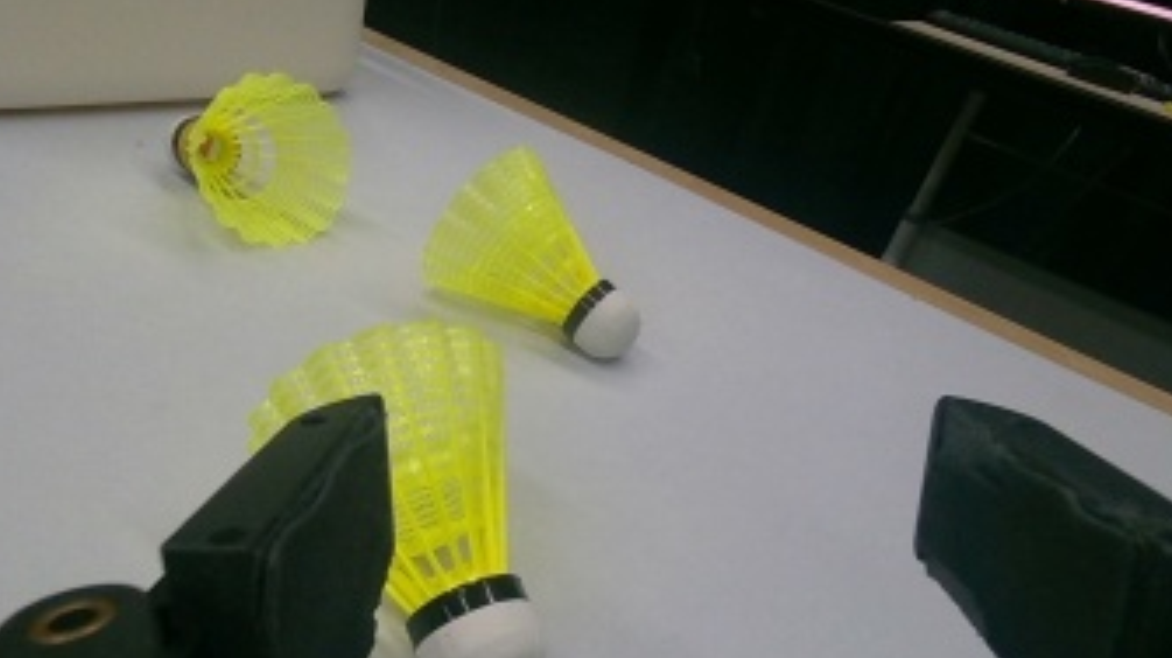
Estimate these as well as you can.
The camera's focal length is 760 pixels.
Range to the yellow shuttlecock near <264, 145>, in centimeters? The depth of the yellow shuttlecock near <264, 145> is 29.5 centimeters.
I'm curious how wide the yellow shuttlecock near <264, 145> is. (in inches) The yellow shuttlecock near <264, 145> is approximately 2.4 inches in width.
